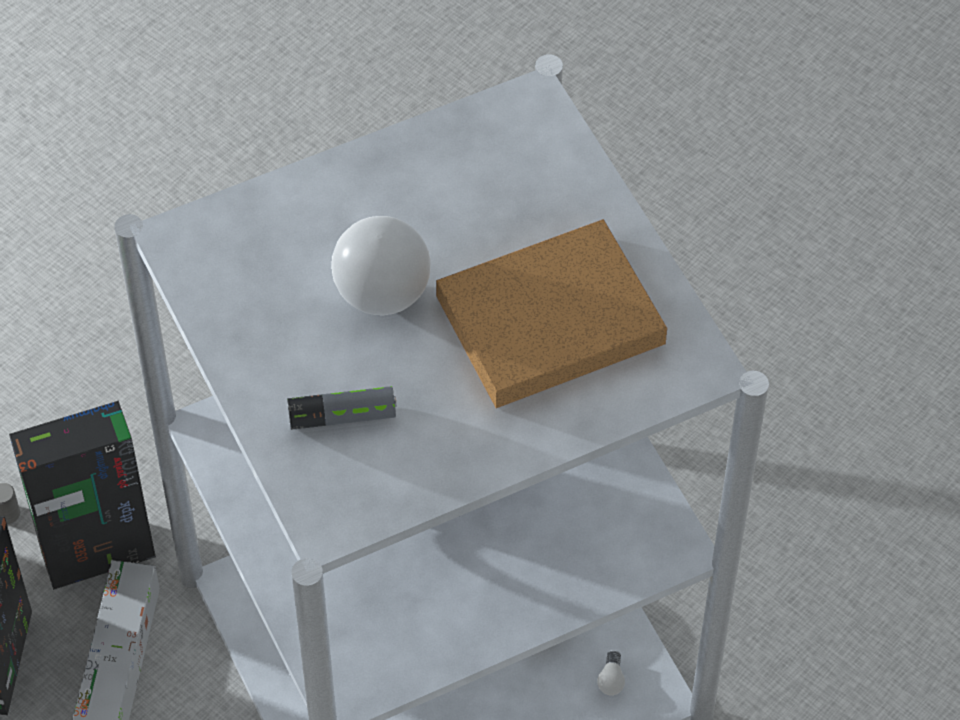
Tell me the distance from the viewpoint to the box at (550, 313).
Answer: 1.83 meters
what's the real distance the bulb at (611, 675) to the battery at (341, 407)
Answer: 0.54 meters
Of the battery at (341, 407) and the bulb at (611, 675), which has the smaller depth?
Answer: the battery
Estimate the camera's range to the spot at pixel (548, 281).
Answer: 1.84 meters
